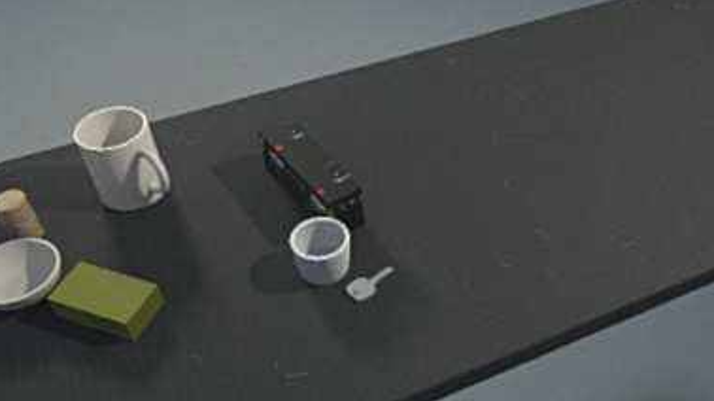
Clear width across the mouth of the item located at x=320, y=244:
5 cm
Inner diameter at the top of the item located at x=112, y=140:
7 cm
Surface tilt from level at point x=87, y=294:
0°
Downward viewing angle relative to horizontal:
43°
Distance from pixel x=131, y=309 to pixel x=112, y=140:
25 cm
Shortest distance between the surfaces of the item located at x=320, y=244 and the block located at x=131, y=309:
14 cm
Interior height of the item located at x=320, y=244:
4 cm
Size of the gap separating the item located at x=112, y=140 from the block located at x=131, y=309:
10 cm
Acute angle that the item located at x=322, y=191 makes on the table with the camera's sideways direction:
57°
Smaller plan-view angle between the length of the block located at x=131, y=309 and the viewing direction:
63°
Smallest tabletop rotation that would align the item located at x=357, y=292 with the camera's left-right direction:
39°
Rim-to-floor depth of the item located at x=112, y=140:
9 cm
